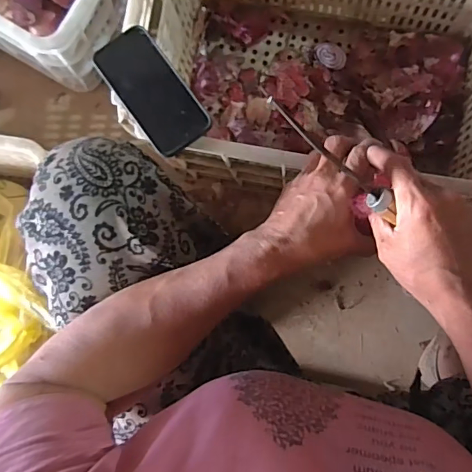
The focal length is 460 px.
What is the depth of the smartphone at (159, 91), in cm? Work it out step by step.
Edge pixels: (113, 39), (191, 144)
Real size across the view ≈ 16.0 cm
Size in the image = √((191 - 113)² + (144 - 39)²) = 131 px
Distance from the camera = focal length · real size / size in the image = 460 · 16.0 / 131 = 56.2 cm
